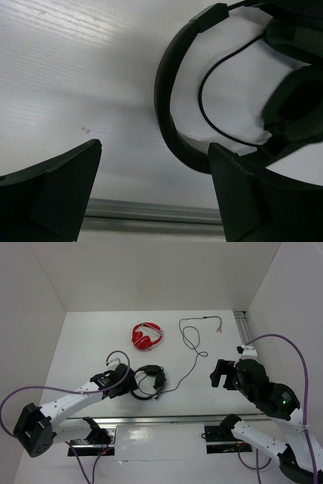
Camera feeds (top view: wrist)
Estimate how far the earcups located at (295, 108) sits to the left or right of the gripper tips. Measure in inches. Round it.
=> I'd say 6 inches right.
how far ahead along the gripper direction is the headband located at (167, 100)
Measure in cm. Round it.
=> 4 centimeters from the fingertips.
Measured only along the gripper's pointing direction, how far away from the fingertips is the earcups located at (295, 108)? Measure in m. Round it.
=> Roughly 0.06 meters.
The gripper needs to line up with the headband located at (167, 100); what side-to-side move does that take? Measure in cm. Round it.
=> From here, 1 centimeter right.
